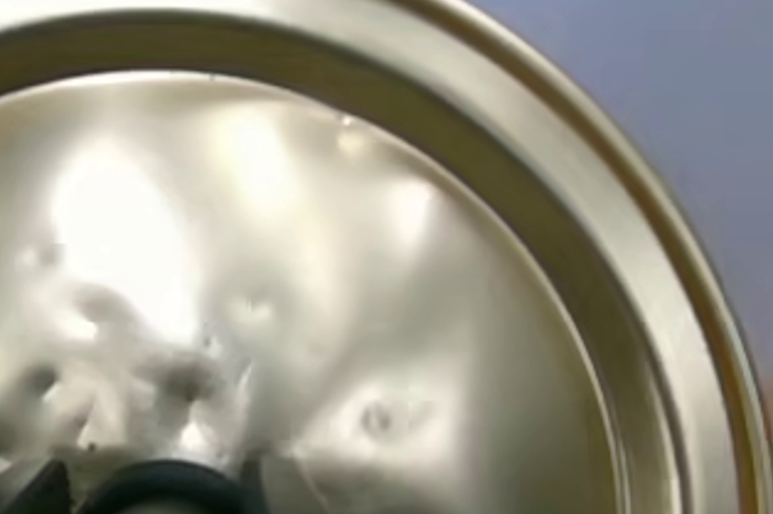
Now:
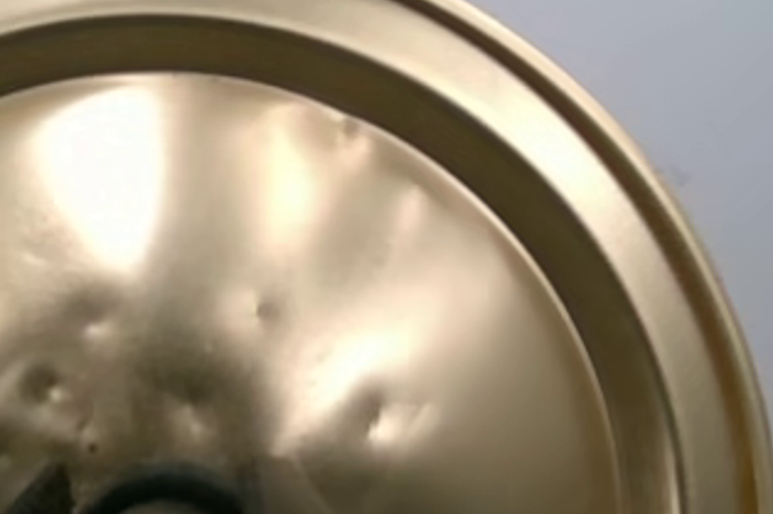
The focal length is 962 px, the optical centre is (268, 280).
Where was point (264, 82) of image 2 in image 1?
moved
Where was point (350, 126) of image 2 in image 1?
moved
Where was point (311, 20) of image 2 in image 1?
moved
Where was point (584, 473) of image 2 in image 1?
moved
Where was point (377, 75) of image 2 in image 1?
moved
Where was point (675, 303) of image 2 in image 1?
moved
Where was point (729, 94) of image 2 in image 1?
out of view
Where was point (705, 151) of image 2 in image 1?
out of view
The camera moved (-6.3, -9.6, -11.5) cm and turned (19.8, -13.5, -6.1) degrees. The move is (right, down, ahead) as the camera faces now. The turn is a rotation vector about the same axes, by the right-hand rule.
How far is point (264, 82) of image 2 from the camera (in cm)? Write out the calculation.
In image 1: it moved, so can't triangulate
Depth ≈ 17.6 cm
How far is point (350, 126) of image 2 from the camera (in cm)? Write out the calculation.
In image 1: it moved, so can't triangulate
Depth ≈ 17.6 cm
